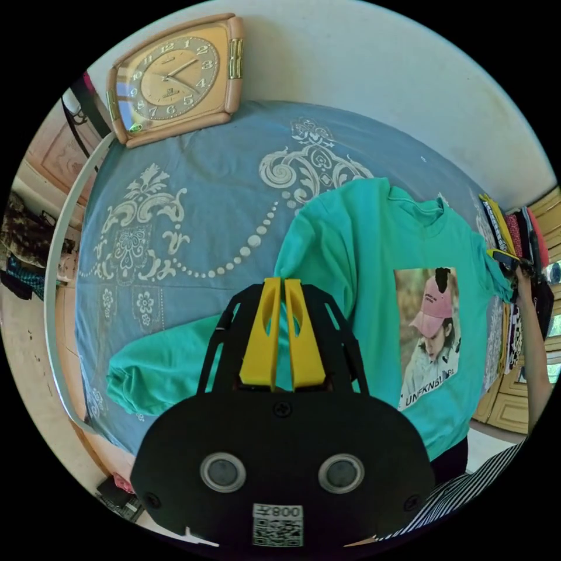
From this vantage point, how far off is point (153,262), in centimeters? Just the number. 24.7
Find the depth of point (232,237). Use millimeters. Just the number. 261
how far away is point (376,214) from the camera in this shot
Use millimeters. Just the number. 277
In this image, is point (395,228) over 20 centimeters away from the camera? yep
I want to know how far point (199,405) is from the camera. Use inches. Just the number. 1.8
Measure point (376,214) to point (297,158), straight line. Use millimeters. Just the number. 204
